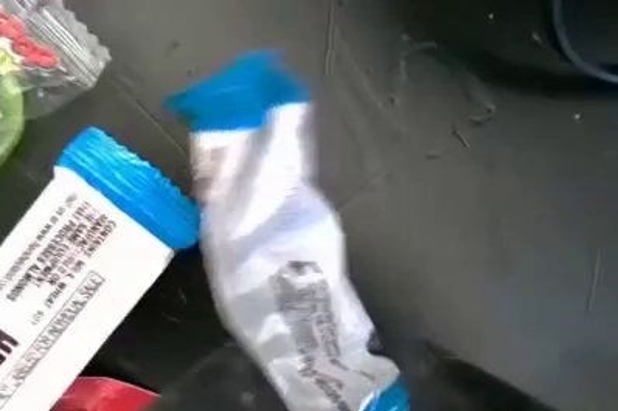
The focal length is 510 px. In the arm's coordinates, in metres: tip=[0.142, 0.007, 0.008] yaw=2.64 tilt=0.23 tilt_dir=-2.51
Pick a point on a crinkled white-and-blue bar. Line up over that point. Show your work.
Crinkled white-and-blue bar: pixel (286, 317)
Going straight down, the gripper lands at: (332, 361)
Offset right in the image ≈ -0.011 m
Offset up in the image ≈ 0.011 m
Image right, in the arm's axes = (cos(yaw), sin(yaw)) = (cos(2.64), sin(2.64)) = (-0.877, 0.481)
Image up, in the arm's axes = (-sin(yaw), cos(yaw)) = (-0.481, -0.877)
Move = offset right · image right + offset up · image up = -0.011 · (-0.877, 0.481) + 0.011 · (-0.481, -0.877) = (0.004, -0.015) m
Goal = tip + move = (0.142, 0.007) + (0.004, -0.015) = (0.146, -0.008) m
Length of the move = √(0.004² + (-0.015)²) = 0.016 m
Already lined up (within 0.02 m)? 0.016 < 0.02, so yes
